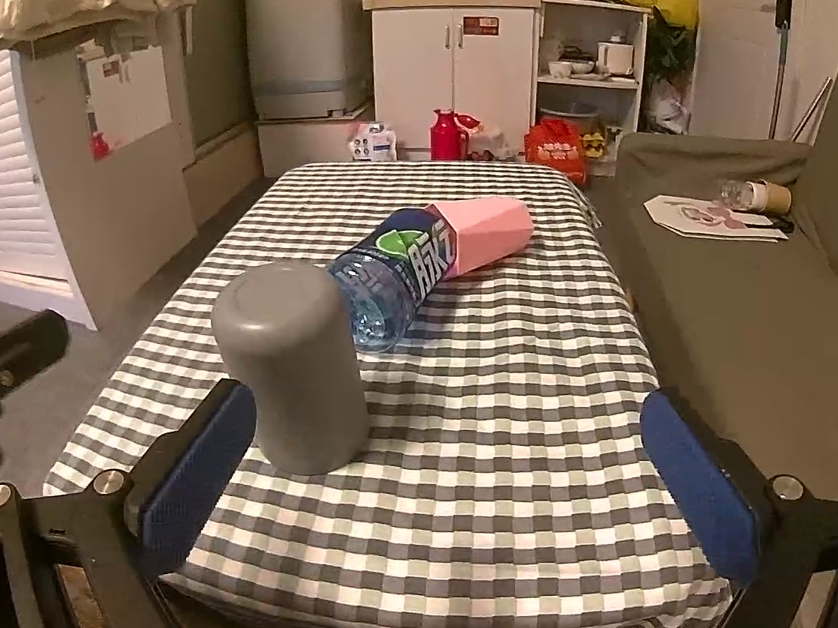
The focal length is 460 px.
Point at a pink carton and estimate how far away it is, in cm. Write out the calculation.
Pixel: (489, 231)
Opposite edges: (478, 198), (492, 263)
Apparent span = √((492 - 478)² + (263 - 198)²) = 66 px
Real span ≈ 5.7 cm
Distance = focal length · real span / apparent span = 460 · 5.7 / 66 = 39.7 cm
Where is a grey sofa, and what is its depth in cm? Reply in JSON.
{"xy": [826, 317], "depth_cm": 63.4}
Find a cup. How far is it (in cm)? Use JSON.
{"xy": [294, 366], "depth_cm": 19.1}
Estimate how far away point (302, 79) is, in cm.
185.6
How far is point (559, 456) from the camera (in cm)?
23.7
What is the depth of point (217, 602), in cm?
15.5
